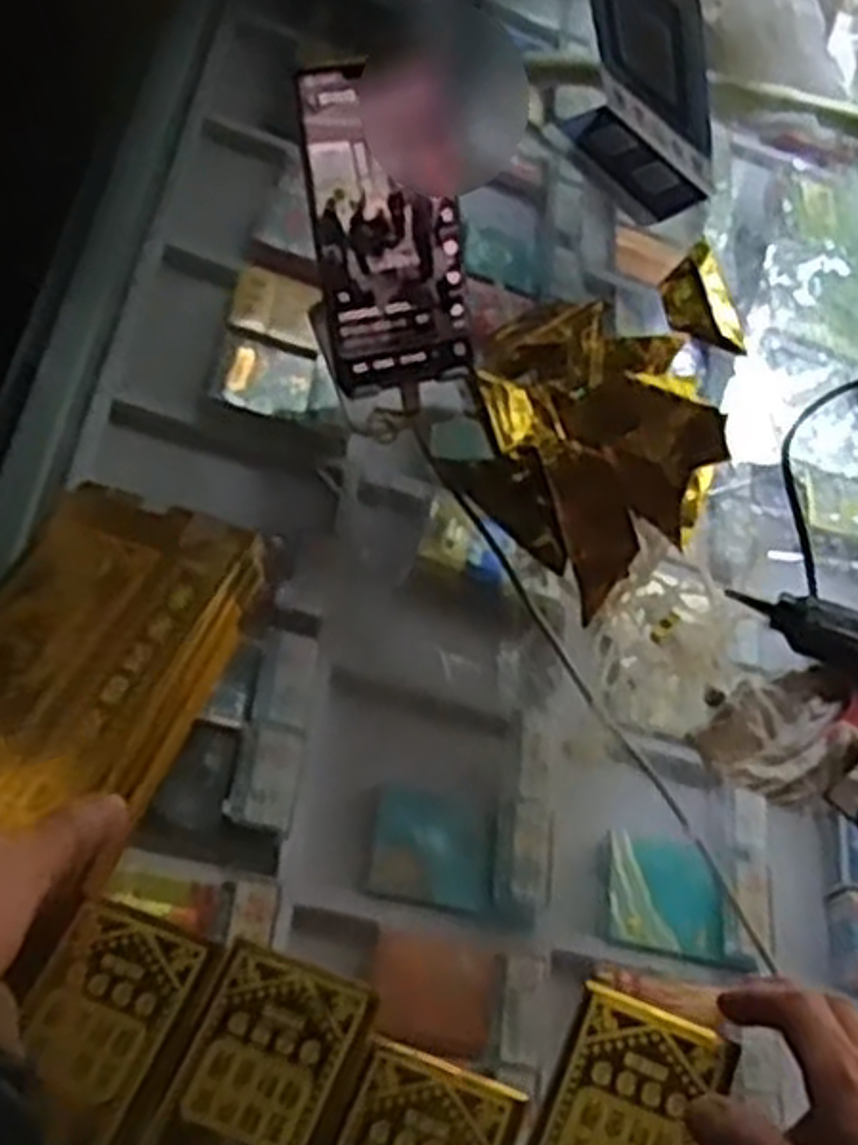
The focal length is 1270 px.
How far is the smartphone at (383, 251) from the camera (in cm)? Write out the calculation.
Edges: (360, 66), (399, 390)
Actual size across the line of sight ≈ 16.4 cm
Apparent size = √((399 - 360)² + (390 - 66)²) = 326 px
Distance = focal length · actual size / apparent size = 1270 · 16.4 / 326 = 63.9 cm
